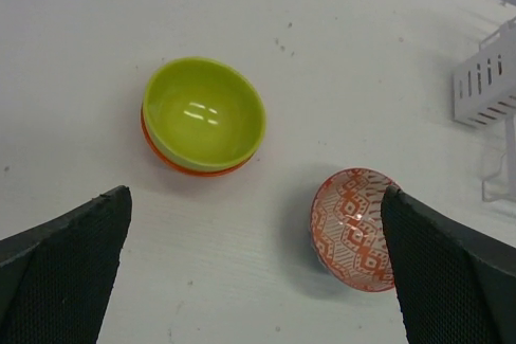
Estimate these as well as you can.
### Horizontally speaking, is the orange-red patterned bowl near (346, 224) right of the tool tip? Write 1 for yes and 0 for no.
1

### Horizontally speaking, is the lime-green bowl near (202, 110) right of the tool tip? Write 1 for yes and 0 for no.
0

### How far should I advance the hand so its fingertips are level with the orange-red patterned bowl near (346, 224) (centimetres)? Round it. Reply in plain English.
Along the tool axis, the orange-red patterned bowl near (346, 224) sits beyond the tool tip by 15 cm.

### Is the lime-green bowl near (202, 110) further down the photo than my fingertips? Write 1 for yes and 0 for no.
0.

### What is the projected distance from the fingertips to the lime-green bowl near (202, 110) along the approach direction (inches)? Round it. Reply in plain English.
The fingertips would draw level with the lime-green bowl near (202, 110) after a forward move of 8 in.

